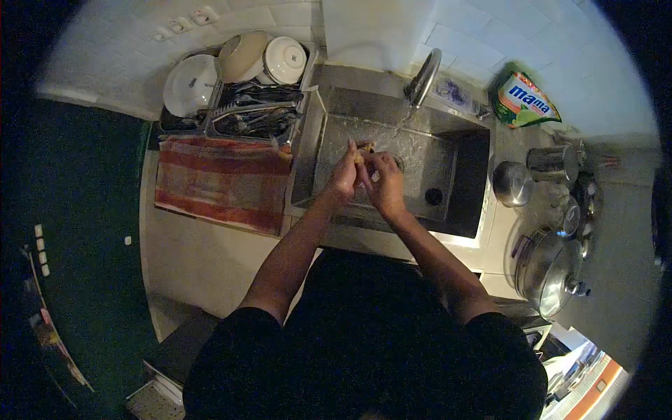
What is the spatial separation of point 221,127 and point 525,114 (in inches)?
34.15

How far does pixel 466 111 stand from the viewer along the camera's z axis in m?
0.505

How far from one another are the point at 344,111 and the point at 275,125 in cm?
33.2

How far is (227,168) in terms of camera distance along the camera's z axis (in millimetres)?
516

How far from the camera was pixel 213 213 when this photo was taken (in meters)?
0.552

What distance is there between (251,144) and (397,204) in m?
0.381

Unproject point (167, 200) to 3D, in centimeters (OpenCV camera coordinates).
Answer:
(-58.5, -5.2, 55.7)

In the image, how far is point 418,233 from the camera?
0.423 metres

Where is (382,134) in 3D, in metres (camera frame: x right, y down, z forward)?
(0.157, -0.296, 0.736)

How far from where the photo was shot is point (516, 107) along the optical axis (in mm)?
400

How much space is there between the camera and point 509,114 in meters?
0.446

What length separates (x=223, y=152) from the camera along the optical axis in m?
0.505

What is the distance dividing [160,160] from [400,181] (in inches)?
30.62

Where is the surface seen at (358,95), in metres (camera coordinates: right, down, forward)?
(0.068, -0.433, 0.689)

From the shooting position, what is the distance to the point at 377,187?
44.3 centimetres

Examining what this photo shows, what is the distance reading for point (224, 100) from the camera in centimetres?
45.6
